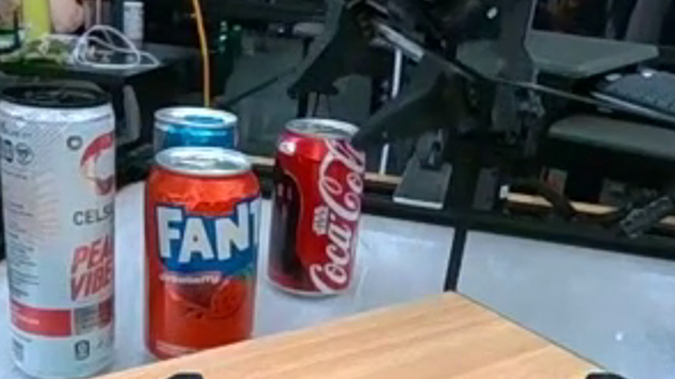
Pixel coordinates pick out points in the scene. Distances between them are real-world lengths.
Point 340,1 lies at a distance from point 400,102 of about 4in.
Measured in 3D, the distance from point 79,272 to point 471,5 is 12in.
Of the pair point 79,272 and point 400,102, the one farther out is point 400,102.
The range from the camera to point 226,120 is 19in.
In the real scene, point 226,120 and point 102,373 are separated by 7in, point to point.
